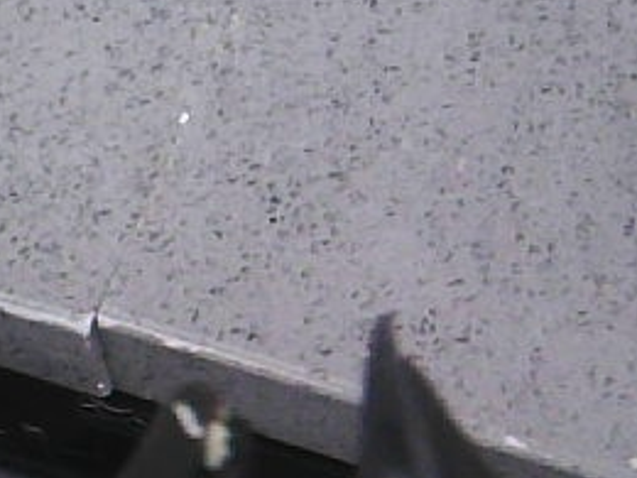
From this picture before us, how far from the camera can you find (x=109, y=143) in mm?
293

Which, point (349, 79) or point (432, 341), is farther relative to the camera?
point (349, 79)

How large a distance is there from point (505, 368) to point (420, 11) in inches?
4.00

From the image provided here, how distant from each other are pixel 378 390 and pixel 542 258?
174mm

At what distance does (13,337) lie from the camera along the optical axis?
0.281 meters

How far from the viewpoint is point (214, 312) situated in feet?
0.889

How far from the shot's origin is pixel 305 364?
0.871 feet

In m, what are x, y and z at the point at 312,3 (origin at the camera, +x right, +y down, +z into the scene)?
(-0.002, -0.062, 0.316)

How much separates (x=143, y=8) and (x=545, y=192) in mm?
115

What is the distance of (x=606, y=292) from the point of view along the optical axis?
27.6 cm

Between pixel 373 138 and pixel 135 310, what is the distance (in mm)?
72

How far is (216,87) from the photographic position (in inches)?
11.88

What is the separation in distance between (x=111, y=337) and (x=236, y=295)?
0.097 ft

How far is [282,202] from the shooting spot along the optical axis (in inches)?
11.25

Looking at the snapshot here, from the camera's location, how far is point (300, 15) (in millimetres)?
314

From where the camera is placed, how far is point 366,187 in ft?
0.945

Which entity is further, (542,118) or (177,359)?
(542,118)

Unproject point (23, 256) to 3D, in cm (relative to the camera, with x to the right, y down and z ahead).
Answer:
(-6.8, 0.4, 27.7)

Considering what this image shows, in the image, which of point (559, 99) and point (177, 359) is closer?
point (177, 359)

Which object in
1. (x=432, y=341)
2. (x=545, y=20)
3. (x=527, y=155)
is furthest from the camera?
(x=545, y=20)

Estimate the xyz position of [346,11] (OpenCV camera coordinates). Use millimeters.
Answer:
(8, -60, 315)

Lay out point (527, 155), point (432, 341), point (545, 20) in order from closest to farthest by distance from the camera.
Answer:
point (432, 341) → point (527, 155) → point (545, 20)

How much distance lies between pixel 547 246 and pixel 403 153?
4.1 cm
